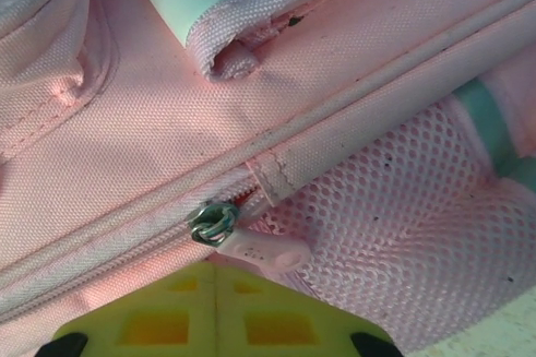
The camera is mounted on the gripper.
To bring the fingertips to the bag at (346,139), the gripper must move 3 cm to the right, 2 cm up and 3 cm forward.
